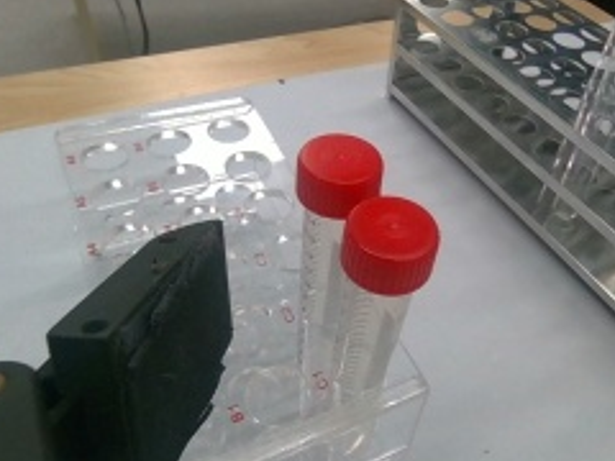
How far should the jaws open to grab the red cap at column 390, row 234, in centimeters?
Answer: 1.9
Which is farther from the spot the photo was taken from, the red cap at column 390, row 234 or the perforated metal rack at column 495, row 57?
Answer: perforated metal rack
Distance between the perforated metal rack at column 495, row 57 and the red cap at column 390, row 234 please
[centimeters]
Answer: 21.6
